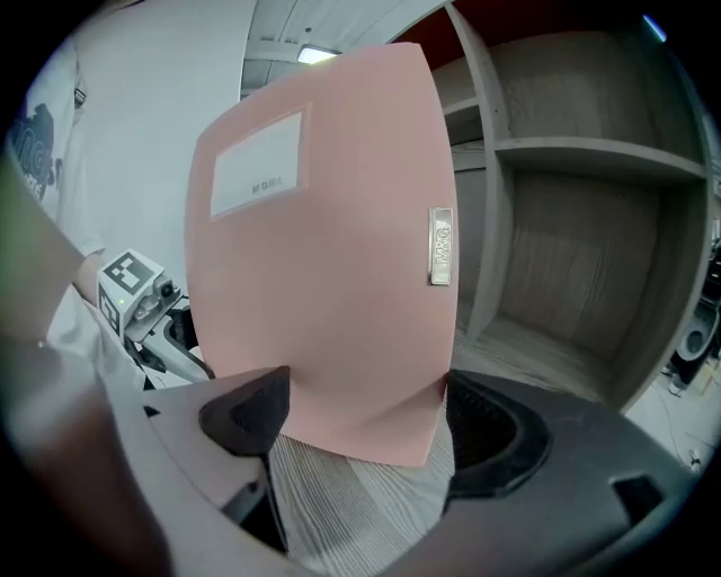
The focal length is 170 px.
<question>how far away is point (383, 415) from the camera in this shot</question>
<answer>4 in</answer>
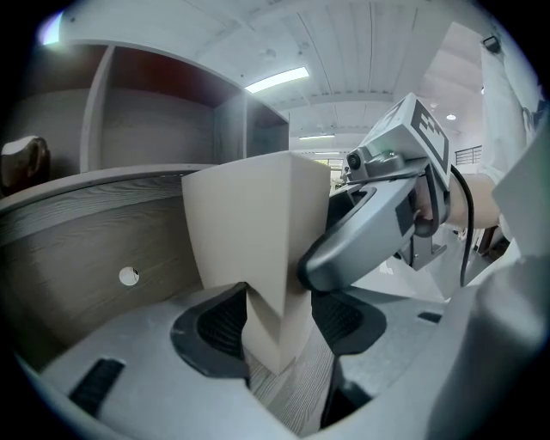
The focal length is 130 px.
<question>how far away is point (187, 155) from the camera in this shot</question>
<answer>12 in</answer>
